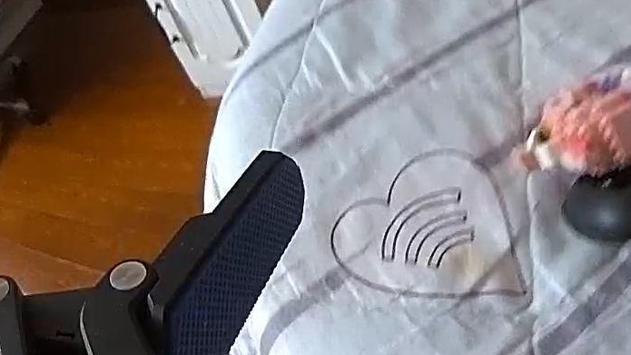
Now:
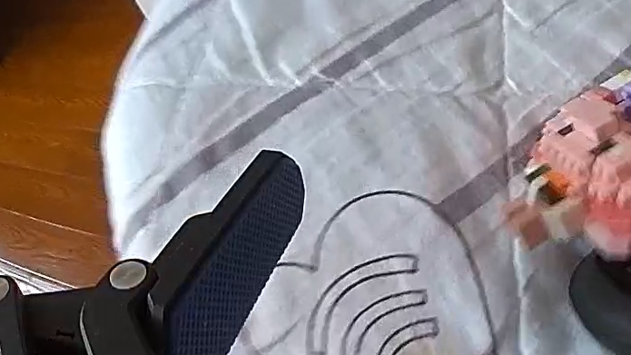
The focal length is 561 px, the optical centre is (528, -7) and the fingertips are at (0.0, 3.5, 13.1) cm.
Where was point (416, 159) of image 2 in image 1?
[461, 131]
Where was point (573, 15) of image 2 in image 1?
[572, 38]
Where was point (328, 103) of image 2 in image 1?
[397, 99]
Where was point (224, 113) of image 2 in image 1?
[319, 108]
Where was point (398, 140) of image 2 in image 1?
[447, 120]
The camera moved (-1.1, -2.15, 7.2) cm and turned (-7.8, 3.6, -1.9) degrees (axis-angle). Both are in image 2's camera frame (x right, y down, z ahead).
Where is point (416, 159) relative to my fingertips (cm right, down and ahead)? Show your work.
In image 1: (461, 131)
Lens distortion: small
With the camera's turn undone = (461, 131) rotated by (7.8, -3.6, 1.9) degrees = (424, 50)
Parallax in y = 50 - 159 = -109 px
Pixels from centre = 50 - (-7) = 57 px
Depth = (focal length * move down - pixels from centre * move ahead) / parallax = (561 * (-2.15) - 57 * 7.2) / (-109) = (-1206.15 - 410.4) / (-109) = -1616.55 / (-109) = 14.8 cm
Right of the camera ≈ -3.1 cm
Down from the camera ≈ 4.6 cm
From the fingertips = (right, down, depth) - fingertips = (-3.1, 4.6, 14.8) - (0.0, 3.5, 13.1) = (-3.1, 1.1, 1.7) cm
Between the fingers? no
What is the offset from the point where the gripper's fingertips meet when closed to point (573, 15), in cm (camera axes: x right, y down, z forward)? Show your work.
In image 1: (572, 38)
Lens distortion: small
With the camera's turn undone = (572, 38) rotated by (7.8, -3.6, 1.9) degrees = (536, -38)
Parallax in y = -38 - 15 = -53 px
Pixels from centre = -38 - (-7) = -31 px
Depth = (focal length * move down - pixels from centre * move ahead) / parallax = (561 * (-2.15) - (-31) * 7.2) / (-53) = (-1206.15 - (-223.2)) / (-53) = -982.95 / (-53) = 18.5 cm
Right of the camera = (x - centre x) * depth / focal length = (573 - 528) * 18.5 / 561 = 1.5 cm
Down from the camera = (y - centre y) * depth / focal length = (15 - (-7)) * 18.5 / 561 = 0.7 cm
From the fingertips = (right, down, depth) - fingertips = (1.5, 0.7, 18.5) - (0.0, 3.5, 13.1) = (1.5, -2.8, 5.4) cm
Between the fingers? no
